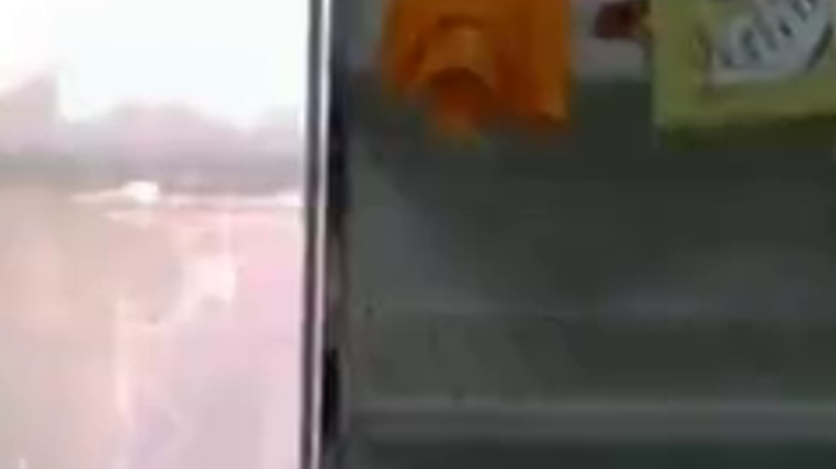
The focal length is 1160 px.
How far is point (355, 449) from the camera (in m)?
1.528
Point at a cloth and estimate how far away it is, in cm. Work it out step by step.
Pixel: (477, 36)
Endpoints: (379, 54), (571, 54)
Size in pixels = 571 - 379 = 192 px
Real size ≈ 18.4 cm
Depth = focal length × real size / size in pixels = 1160 × 18.4 / 192 = 111.2 cm
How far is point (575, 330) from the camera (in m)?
1.490
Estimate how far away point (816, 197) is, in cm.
153.9
